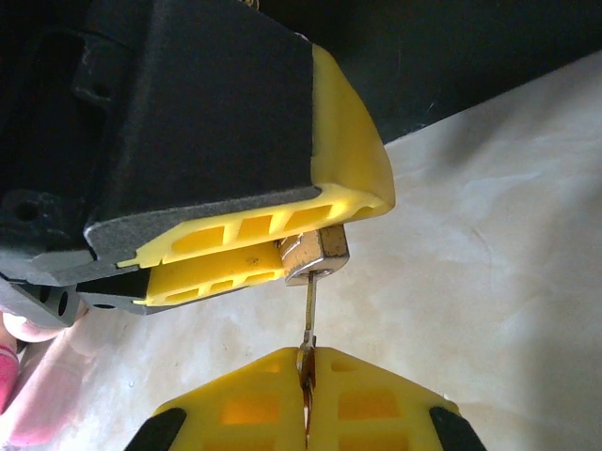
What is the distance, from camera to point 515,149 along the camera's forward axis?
11.2 cm

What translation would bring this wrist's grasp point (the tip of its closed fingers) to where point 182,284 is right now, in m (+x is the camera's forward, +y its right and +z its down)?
(0.002, -0.032, -0.021)

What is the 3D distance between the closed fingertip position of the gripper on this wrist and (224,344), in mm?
86

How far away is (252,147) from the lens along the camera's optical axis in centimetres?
6.3

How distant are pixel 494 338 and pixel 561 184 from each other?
45mm

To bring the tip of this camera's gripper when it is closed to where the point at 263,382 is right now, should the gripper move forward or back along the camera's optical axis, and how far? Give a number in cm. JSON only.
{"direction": "back", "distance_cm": 2.0}

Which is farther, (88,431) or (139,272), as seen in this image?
(88,431)

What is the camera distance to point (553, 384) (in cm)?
7.9

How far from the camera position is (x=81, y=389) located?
26.7 centimetres

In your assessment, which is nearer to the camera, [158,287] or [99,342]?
[158,287]

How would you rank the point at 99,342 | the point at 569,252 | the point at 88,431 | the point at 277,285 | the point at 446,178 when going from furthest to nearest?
the point at 99,342 > the point at 88,431 > the point at 277,285 > the point at 446,178 > the point at 569,252

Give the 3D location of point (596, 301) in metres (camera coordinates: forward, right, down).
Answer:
(0.080, 0.065, 0.016)

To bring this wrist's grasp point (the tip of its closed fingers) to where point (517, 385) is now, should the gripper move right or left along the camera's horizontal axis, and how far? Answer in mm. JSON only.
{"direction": "right", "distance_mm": 49}

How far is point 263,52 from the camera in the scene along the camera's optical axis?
7.1 cm

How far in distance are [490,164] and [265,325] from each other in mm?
104

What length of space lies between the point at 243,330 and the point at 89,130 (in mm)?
120

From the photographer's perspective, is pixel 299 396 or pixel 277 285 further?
pixel 277 285

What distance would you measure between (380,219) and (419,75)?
51mm

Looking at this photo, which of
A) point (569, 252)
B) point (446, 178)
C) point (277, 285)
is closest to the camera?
point (569, 252)

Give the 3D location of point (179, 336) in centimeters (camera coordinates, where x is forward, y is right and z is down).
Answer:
(20.2, -6.7, 5.9)

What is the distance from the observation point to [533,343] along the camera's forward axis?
8.5 centimetres

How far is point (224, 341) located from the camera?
0.171 meters

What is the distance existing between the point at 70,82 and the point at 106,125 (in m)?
0.011

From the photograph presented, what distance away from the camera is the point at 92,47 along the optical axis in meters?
0.066

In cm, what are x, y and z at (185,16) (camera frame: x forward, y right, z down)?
(6.8, -2.1, -3.9)

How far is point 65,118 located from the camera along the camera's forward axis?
6.2 centimetres

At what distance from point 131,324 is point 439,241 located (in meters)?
0.225
